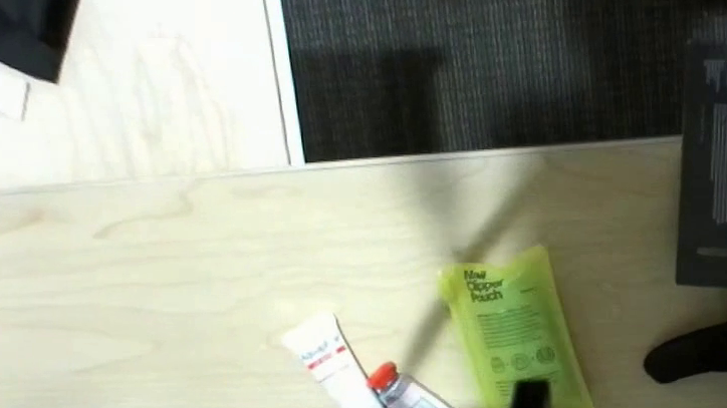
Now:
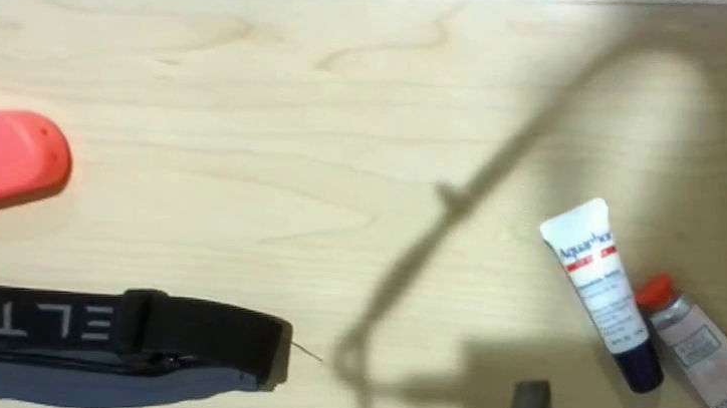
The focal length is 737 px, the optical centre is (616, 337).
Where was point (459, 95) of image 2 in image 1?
[208, 247]
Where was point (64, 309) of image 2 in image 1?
out of view
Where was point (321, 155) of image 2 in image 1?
[111, 302]
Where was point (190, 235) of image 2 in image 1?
[16, 374]
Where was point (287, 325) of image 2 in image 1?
out of view
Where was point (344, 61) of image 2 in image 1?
[117, 231]
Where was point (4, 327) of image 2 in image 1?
out of view
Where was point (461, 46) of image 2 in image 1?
[203, 211]
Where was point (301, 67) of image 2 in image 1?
[84, 239]
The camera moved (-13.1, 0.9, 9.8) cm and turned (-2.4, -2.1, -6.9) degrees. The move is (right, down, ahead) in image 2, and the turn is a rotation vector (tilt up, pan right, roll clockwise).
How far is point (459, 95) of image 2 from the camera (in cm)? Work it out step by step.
Match in image 1: (208, 247)
Lens distortion: small
With the camera's turn undone = (208, 247) rotated by (2.4, 2.1, 6.9) degrees = (255, 171)
Disparity in x = 255 - 459 = -204 px
Pixels from centre = 255 - 616 = -361 px
Depth = (focal length · move right - pixels from centre · move ahead) / disparity = (737 · (-13.1) - (-361) · 9.8) / (-204) = (-9654.7 - (-3537.8)) / (-204) = -6116.9 / (-204) = 30.0 cm
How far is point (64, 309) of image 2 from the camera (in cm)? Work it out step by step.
Match in image 1: out of view, so can't triangulate
Depth ≈ 33.2 cm
